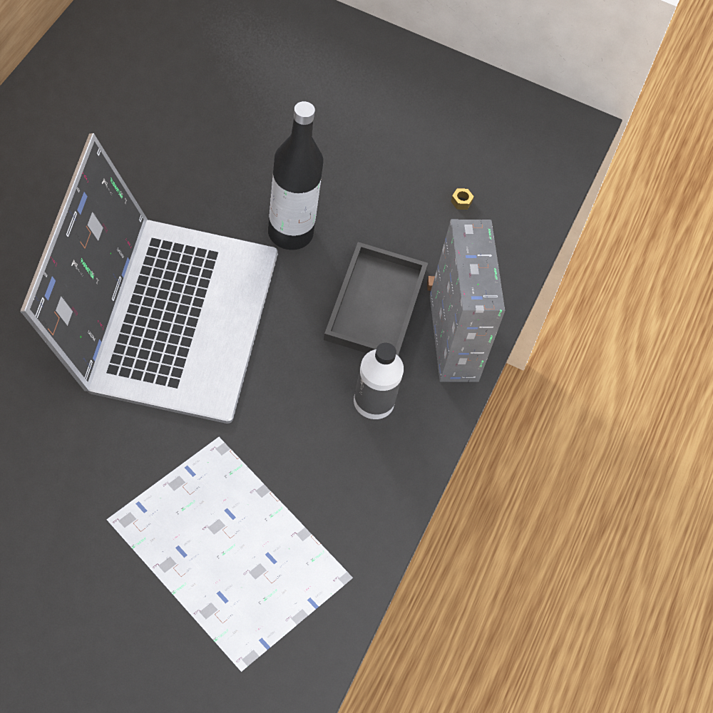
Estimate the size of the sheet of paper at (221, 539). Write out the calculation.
True size ≈ 29.3 cm
Edges: (165, 476), (296, 624)
Apparent size = √((296 − 165)² + (624 − 476)²) = 198 px
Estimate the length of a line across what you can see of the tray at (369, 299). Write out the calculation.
True size ≈ 12.0 cm
Edges: (340, 290), (411, 313)
Apparent size = √((411 − 340)² + (313 − 290)²) = 75 px
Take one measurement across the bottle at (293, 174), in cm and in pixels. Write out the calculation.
True size ≈ 7.4 cm
Edges: (273, 172), (320, 178)
Apparent size = √((320 − 273)² + (178 − 172)²) = 47 px
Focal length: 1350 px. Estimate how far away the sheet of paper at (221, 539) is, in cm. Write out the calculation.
Distance = focal length × true size / apparent size = 1350 × 29.3 / 198 = 199.8 cm
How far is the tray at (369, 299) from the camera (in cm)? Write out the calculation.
Distance = focal length × true size / apparent size = 1350 × 12.0 / 75 = 216.0 cm
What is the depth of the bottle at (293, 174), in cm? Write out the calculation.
Distance = focal length × true size / apparent size = 1350 × 7.4 / 47 = 212.6 cm
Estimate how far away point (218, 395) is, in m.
2.052
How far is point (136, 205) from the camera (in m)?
2.175
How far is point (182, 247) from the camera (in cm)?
218.6
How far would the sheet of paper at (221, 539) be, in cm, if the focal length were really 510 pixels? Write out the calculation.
Distance = focal length × true size / apparent size = 510 × 29.3 / 198 = 75.5 cm
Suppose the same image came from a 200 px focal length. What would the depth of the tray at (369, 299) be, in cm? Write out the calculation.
Distance = focal length × true size / apparent size = 200 × 12.0 / 75 = 32.0 cm
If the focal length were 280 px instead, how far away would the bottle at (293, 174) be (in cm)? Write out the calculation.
Distance = focal length × true size / apparent size = 280 × 7.4 / 47 = 44.1 cm
